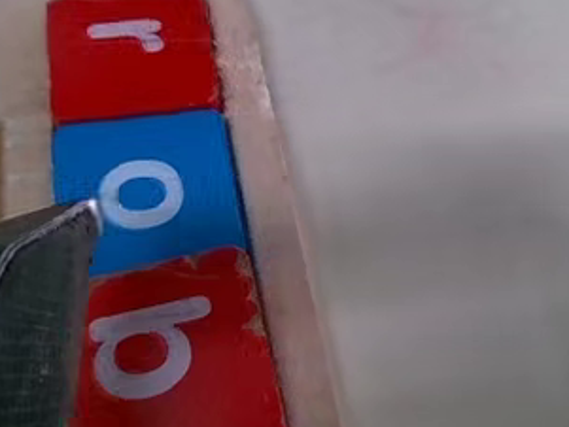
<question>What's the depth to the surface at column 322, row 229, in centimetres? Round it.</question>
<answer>Roughly 14 centimetres.</answer>
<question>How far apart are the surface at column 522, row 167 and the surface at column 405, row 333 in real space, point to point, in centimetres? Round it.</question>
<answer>I get 4 centimetres.</answer>
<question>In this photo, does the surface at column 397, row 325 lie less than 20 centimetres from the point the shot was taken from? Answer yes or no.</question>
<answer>yes</answer>
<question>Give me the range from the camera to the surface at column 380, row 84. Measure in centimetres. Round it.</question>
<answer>The camera is 15 centimetres from the surface at column 380, row 84.</answer>
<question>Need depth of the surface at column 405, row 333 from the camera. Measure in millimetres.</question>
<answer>I'd say 127 millimetres.</answer>
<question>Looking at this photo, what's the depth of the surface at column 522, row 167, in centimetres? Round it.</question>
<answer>14 centimetres or so.</answer>
